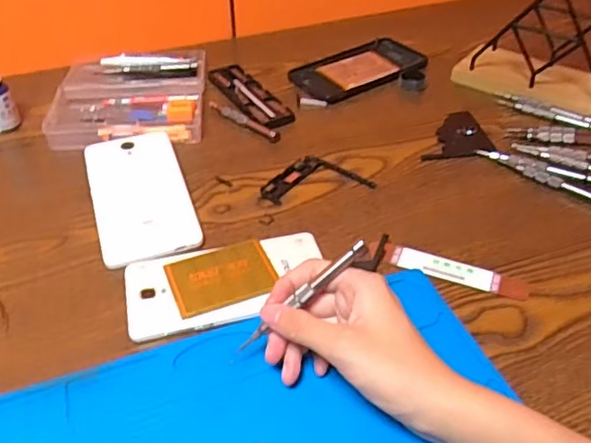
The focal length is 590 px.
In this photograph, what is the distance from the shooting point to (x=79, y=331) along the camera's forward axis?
39.7 centimetres

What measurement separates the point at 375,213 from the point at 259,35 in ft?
1.232

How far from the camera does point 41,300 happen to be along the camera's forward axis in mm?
420

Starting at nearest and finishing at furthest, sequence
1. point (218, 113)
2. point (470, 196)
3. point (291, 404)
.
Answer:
point (291, 404) → point (470, 196) → point (218, 113)

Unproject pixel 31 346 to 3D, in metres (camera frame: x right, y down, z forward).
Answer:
(-0.173, 0.082, 0.389)

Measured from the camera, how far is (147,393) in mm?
366

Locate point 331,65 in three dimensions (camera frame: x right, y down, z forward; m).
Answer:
(0.041, -0.181, 0.683)

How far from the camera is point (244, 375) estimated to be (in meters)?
0.372

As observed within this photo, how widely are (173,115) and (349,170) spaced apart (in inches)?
7.37

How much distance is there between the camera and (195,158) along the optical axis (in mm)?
549

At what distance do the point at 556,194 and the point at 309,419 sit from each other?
30.2cm

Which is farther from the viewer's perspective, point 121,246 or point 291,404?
point 121,246

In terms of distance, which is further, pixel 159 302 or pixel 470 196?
pixel 470 196

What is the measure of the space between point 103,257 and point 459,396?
0.276 meters

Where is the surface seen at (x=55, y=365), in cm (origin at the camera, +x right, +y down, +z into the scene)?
(-15.3, 9.2, 37.8)

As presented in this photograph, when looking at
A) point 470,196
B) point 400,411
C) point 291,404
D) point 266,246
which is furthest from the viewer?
point 470,196

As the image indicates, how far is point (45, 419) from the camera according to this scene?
0.350 m

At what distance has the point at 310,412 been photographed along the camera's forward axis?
1.168 feet

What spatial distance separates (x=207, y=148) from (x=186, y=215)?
0.360 feet

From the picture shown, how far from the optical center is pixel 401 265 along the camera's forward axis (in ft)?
1.451

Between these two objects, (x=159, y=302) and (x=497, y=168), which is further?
(x=497, y=168)

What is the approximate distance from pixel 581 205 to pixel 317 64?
1.093ft

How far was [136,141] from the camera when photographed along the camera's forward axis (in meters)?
0.541
